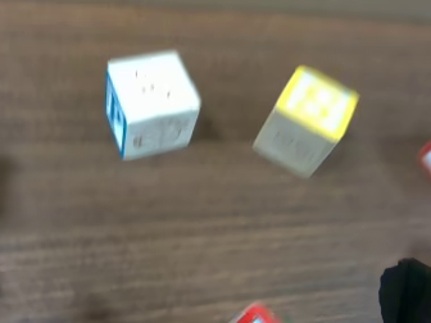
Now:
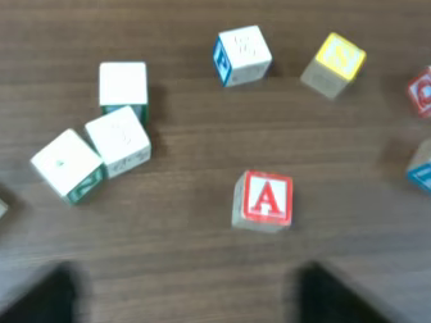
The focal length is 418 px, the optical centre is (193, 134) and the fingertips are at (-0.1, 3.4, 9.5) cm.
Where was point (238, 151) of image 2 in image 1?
[142, 278]
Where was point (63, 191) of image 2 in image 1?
out of view
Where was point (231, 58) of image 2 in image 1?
[126, 104]
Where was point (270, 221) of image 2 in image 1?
out of view
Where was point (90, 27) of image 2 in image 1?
out of view
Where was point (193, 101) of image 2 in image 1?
[62, 185]
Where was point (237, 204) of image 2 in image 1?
out of view
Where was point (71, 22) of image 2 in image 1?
out of view
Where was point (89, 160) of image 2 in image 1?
out of view
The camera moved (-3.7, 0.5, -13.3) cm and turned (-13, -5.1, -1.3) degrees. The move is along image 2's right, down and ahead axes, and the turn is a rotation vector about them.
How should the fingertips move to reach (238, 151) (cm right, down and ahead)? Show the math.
In image 1: (142, 278)
Lens distortion: small
Corrected for the turn = (142, 278) rotated by (13, 5.1, 1.3) degrees = (179, 177)
Shift in x = 179 - 238 = -59 px
Pixels from centre = 179 - 193 = -14 px
Depth = (focal length × move right - pixels from centre × move ahead) / shift = (418 × (-3.7) - (-14) × (-13.3)) / (-59) = (-1546.6 - 186.2) / (-59) = -1732.8 / (-59) = 29.4 cm
Right of the camera = (x - centre x) × depth / focal length = (238 - 193) × 29.4 / 418 = 3.2 cm
Down from the camera = (y - centre y) × depth / focal length = (151 - 134) × 29.4 / 418 = 1.2 cm
From the fingertips = (right, down, depth) - fingertips = (3.2, 1.2, 29.4) - (-0.1, 3.4, 9.5) = (3.3, -2.2, 19.9) cm
Between the fingers? no
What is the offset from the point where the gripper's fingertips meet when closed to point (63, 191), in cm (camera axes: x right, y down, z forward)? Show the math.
In image 1: out of view, so can't triangulate
Depth ≈ 23.9 cm
Right of the camera = (x - centre x) × depth / focal length = (63 - 193) × 23.9 / 418 = -7.4 cm
Down from the camera = (y - centre y) × depth / focal length = (191 - 134) × 23.9 / 418 = 3.3 cm
From the fingertips = (right, down, depth) - fingertips = (-7.4, 3.3, 23.9) - (-0.1, 3.4, 9.5) = (-7.3, -0.1, 14.4) cm
Between the fingers? no
